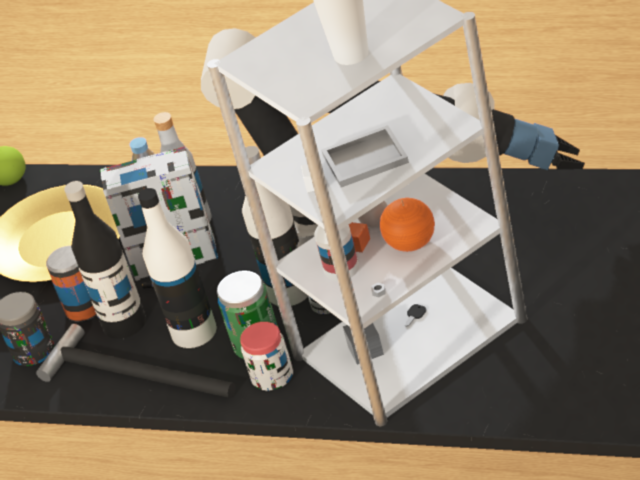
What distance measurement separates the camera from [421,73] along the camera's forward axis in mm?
4982

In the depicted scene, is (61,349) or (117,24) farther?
(117,24)

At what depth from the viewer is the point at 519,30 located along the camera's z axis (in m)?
5.041

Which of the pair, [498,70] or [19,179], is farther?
[498,70]

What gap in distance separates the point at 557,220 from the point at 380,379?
0.444 metres

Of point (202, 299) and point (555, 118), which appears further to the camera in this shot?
point (555, 118)

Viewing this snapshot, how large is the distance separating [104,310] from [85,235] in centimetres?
15.5

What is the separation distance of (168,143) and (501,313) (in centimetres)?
65.0

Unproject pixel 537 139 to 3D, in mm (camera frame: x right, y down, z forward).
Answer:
(353, -163, 2940)

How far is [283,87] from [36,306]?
0.745 metres

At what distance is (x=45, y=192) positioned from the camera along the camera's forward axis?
3.327 meters

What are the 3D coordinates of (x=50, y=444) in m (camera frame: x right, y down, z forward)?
(-0.624, 0.474, 4.190)

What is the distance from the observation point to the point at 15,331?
2952 mm

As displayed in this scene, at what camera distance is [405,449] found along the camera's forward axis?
12.991 feet

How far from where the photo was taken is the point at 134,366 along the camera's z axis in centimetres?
292.4

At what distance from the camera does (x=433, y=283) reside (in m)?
2.952

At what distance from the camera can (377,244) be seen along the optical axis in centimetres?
275.7
